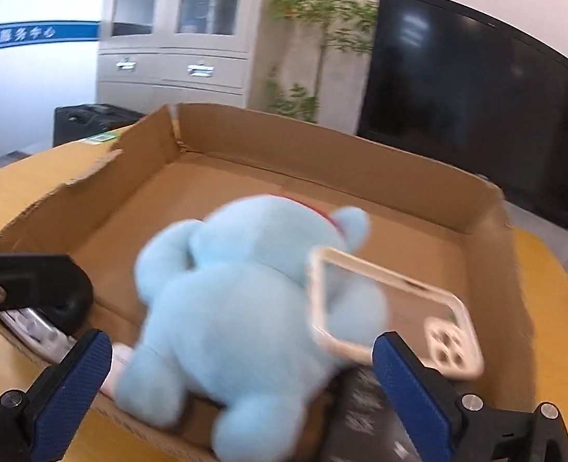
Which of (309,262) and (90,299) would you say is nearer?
(309,262)

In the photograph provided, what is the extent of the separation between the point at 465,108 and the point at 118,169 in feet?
3.851

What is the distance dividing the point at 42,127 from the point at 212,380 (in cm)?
151.4

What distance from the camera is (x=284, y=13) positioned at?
1.109 metres

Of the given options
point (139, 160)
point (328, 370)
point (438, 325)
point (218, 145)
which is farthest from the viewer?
point (218, 145)

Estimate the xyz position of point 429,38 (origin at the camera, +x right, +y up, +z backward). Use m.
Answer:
(0.551, 0.688, -0.923)

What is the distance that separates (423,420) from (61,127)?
1.368 metres

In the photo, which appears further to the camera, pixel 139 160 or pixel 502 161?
pixel 502 161

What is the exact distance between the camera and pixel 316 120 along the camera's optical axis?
141.7 cm

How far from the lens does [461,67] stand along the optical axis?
93.4cm

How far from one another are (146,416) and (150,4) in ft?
4.795

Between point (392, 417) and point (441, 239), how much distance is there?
253 millimetres

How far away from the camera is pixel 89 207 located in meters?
0.295

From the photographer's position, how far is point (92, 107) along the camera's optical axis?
40.71 inches

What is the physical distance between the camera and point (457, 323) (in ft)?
0.750

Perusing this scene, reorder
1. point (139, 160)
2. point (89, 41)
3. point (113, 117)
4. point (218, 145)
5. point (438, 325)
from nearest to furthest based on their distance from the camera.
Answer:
point (438, 325)
point (139, 160)
point (218, 145)
point (113, 117)
point (89, 41)

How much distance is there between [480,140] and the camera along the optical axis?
1.031 m

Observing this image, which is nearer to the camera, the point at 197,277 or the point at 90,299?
the point at 197,277

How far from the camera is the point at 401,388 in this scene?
8.8 cm

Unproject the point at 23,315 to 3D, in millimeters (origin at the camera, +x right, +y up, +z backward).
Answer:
(-174, -58, -158)

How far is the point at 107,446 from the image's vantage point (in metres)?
0.157

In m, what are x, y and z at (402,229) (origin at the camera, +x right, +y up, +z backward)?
(0.143, 0.002, -0.367)

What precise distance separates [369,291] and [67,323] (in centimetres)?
22.3
